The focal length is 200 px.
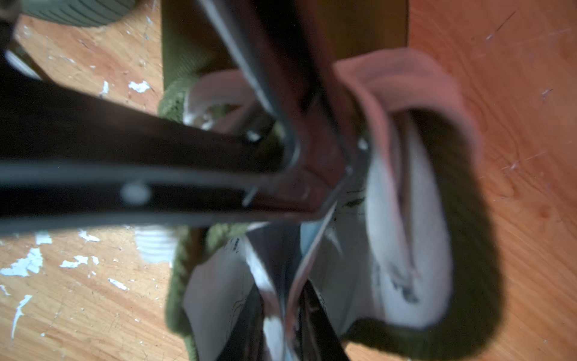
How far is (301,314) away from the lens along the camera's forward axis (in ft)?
0.26

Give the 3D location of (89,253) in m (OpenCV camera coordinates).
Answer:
(-0.141, 0.053, 0.148)

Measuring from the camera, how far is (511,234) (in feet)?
0.49

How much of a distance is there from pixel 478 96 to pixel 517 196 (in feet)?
0.25

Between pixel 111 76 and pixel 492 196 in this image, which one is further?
pixel 492 196

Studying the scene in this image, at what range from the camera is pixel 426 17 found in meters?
0.11

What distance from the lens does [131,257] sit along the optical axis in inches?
5.88

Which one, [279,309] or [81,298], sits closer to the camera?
[279,309]

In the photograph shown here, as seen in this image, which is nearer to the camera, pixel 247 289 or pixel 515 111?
pixel 247 289

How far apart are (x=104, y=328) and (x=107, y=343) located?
0.01m

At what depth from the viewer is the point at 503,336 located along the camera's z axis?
0.18 m

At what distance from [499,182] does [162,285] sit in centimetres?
25.4

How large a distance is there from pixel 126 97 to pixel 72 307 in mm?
164

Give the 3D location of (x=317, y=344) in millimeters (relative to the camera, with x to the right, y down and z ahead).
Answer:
(11, 49, 63)

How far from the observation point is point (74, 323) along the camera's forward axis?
0.17m

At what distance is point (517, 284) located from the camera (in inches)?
6.38

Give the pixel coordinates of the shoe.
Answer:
[467,250]

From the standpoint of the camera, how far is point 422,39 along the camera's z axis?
115 mm
